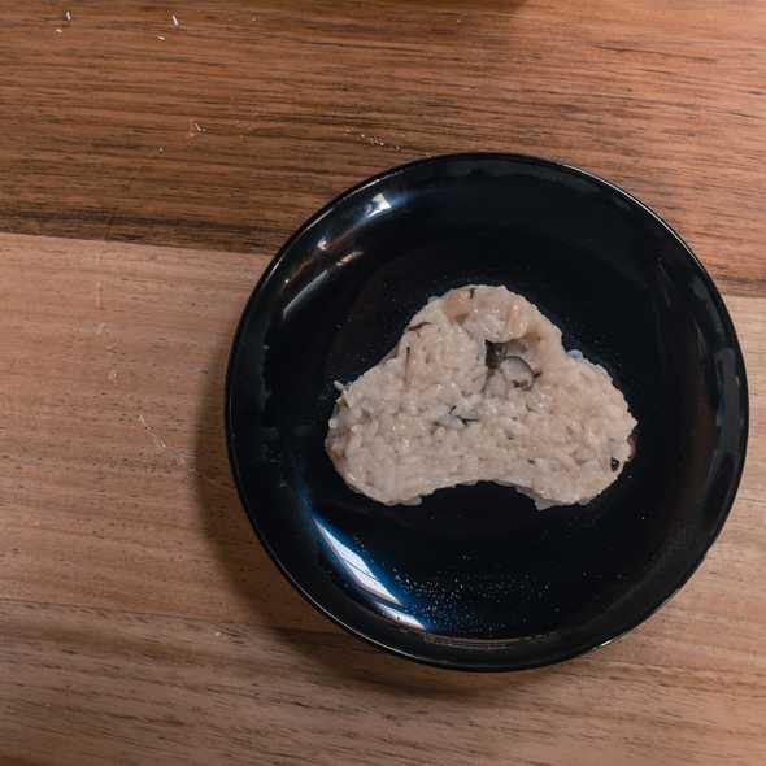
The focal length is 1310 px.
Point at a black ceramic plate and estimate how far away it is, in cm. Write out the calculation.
Position in the image: (487, 532)
Endpoints: (425, 162), (549, 661)
Apparent size = √((549 − 425)² + (661 − 162)²) = 514 px
True size ≈ 15.1 cm
Distance = focal length × true size / apparent size = 1310 × 15.1 / 514 = 38.5 cm
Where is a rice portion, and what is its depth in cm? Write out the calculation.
Position in the image: (482, 408)
Endpoints: (334, 410), (627, 408)
Apparent size = √((627 − 334)² + (410 − 408)²) = 293 px
True size ≈ 8.5 cm
Distance = focal length × true size / apparent size = 1310 × 8.5 / 293 = 38.0 cm
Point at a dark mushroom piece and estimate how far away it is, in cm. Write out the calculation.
Position in the image: (510, 364)
Endpoints: (486, 340), (532, 384)
Apparent size = √((532 − 486)² + (384 − 340)²) = 64 px
True size ≈ 1.9 cm
Distance = focal length × true size / apparent size = 1310 × 1.9 / 64 = 38.9 cm
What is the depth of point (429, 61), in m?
0.409
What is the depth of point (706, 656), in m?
0.396
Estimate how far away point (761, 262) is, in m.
0.402
